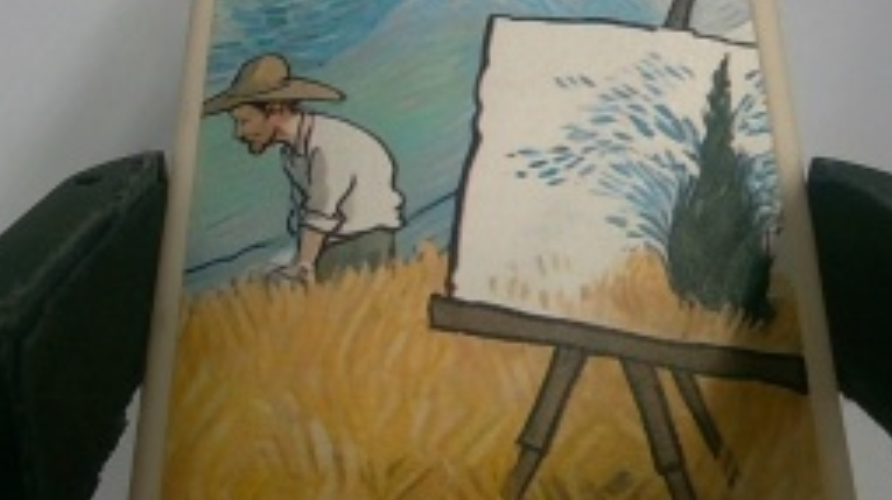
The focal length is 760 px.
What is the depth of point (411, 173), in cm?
8.3
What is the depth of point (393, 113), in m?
0.085
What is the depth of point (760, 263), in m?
0.079
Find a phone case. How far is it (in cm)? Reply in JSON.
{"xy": [491, 368], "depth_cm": 7.5}
